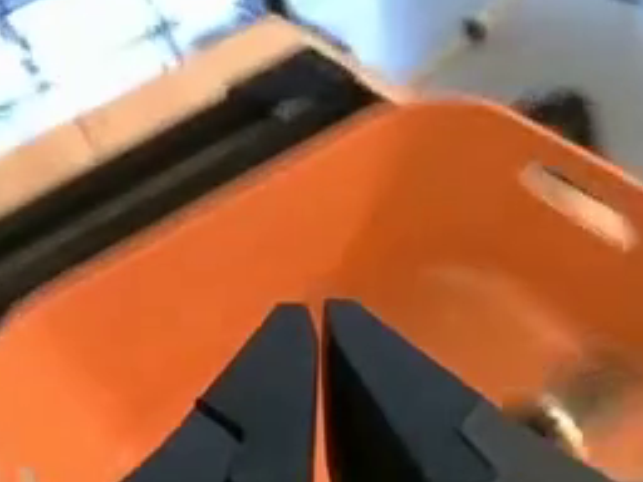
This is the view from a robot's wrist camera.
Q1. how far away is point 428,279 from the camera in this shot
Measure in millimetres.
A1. About 342 millimetres.

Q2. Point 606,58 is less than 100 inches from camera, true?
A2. Yes

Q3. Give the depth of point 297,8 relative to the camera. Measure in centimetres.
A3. It's roughly 255.2 centimetres from the lens.

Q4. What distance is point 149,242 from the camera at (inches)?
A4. About 11.4 inches.

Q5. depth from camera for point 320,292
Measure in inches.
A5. Somewhere near 13.1 inches.

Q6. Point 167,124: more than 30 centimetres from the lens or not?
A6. Yes

